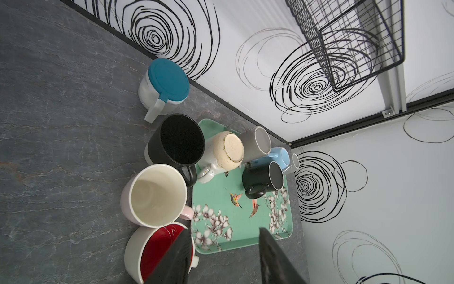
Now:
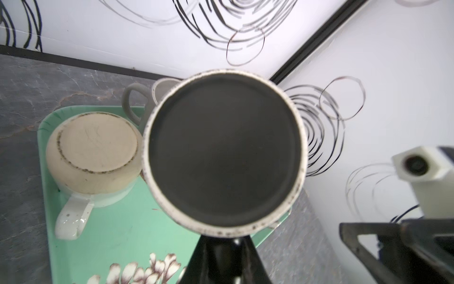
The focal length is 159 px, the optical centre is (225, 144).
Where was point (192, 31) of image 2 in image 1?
[271, 97]
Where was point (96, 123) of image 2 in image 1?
[233, 138]
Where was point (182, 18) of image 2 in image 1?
[269, 90]
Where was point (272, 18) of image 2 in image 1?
[320, 107]
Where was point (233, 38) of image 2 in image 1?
[291, 108]
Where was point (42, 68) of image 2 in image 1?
[198, 93]
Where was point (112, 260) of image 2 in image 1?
[206, 202]
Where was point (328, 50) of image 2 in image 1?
[351, 139]
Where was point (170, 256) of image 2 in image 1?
[226, 217]
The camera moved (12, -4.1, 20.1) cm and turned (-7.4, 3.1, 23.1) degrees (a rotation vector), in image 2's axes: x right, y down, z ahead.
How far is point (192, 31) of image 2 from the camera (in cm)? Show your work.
Same point in image 1: (271, 97)
Lens distortion: small, but non-square pixels can throw off triangulation
Estimated depth ≈ 35.9 cm
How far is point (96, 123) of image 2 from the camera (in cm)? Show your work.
Same point in image 1: (233, 138)
Lens distortion: small
Without the rotation = (233, 138) rotated by (7.4, -3.1, -23.1) degrees = (218, 117)
Parallax in x = 218 − 96 = 122 px
Pixels from centre = 218 − 225 = -7 px
Depth = (focal length × move right − pixels from centre × move ahead) ÷ parallax = (159 × 12 − (-7) × 20.1) ÷ 122 = (1908 − (-140.7)) ÷ 122 = 2048.7 ÷ 122 = 16.8 cm
